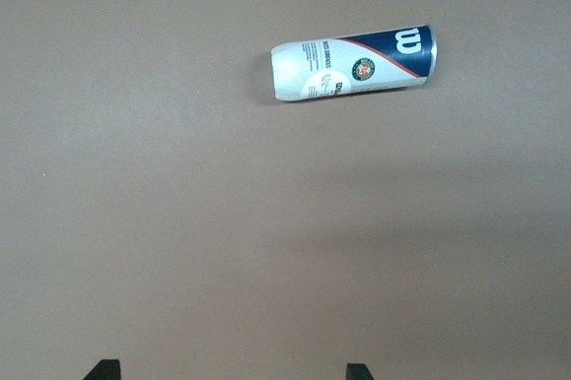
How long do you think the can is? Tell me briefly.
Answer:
Somewhere around 21.1cm.
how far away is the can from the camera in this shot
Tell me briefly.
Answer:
Roughly 49.3cm from the viewpoint.
